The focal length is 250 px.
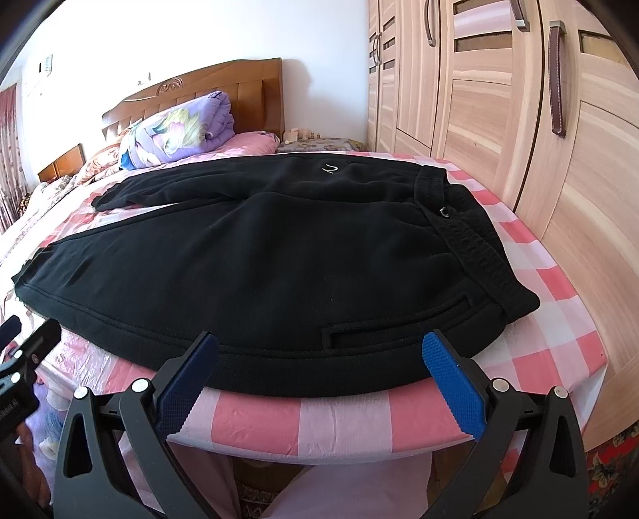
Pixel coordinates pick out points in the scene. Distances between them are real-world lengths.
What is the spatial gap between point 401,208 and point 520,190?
25.3 centimetres

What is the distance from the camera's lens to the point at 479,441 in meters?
0.042

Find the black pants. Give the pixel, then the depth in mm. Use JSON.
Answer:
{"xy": [260, 256], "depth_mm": 234}

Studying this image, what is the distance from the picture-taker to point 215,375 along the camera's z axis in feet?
0.487

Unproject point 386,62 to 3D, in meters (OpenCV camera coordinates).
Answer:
(0.329, -1.028, 0.899)

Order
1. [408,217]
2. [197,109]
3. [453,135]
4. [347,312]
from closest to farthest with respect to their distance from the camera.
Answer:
[347,312], [408,217], [453,135], [197,109]

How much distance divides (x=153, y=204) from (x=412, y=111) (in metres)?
0.870

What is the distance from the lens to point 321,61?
1.300 m

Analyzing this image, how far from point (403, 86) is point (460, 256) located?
927 mm

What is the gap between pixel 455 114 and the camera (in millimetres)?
464

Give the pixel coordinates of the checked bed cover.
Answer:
[539, 311]

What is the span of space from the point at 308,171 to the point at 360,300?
293 mm

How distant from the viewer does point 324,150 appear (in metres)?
1.383

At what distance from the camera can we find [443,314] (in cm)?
17.1

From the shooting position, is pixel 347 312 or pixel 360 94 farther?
pixel 360 94

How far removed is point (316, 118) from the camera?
5.227ft

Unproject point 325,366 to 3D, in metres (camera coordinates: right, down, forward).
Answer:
(0.003, 0.067, 0.154)

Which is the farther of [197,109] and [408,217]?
[197,109]

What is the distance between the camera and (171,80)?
4.074 feet
